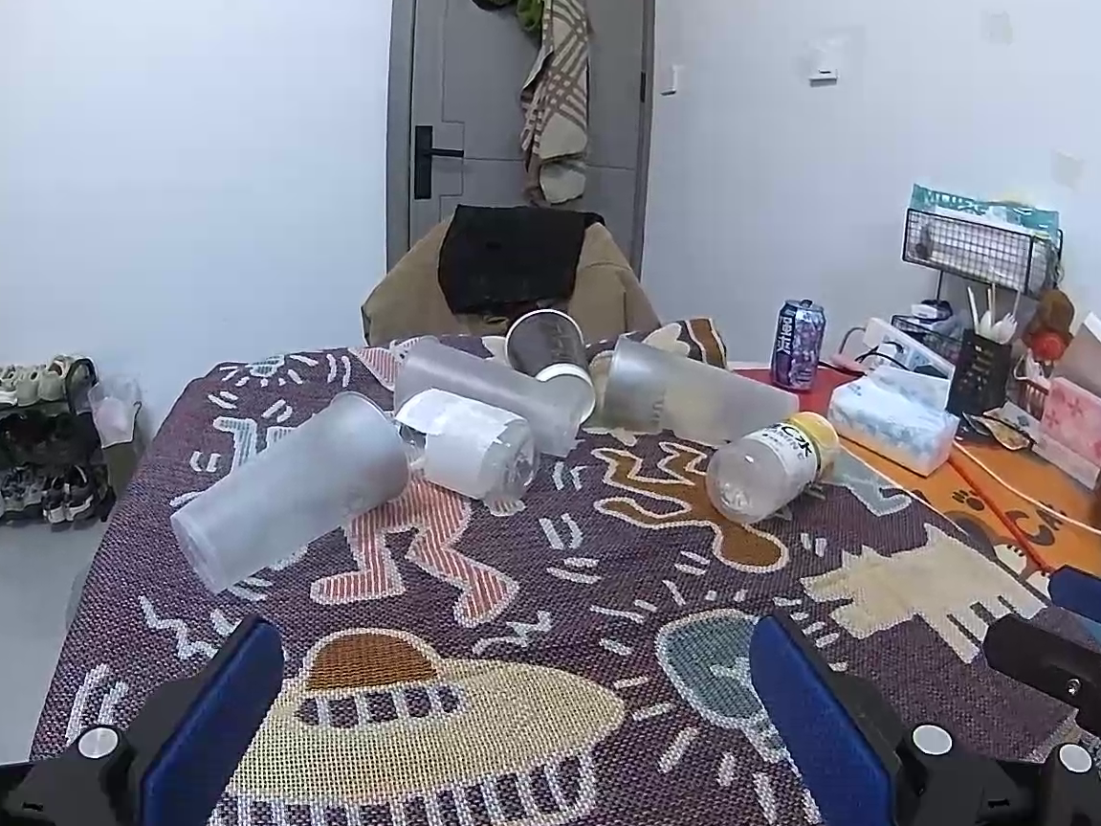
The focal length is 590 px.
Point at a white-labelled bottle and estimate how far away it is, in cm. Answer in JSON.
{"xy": [472, 439], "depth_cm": 42.0}
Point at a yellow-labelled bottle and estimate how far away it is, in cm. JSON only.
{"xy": [773, 463], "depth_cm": 40.6}
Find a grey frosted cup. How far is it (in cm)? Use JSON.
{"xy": [692, 396], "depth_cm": 54.2}
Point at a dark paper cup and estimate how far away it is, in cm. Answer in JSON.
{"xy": [553, 348], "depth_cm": 58.9}
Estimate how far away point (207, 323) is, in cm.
168.9
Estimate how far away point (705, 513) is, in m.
0.437
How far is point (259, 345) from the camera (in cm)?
178.1
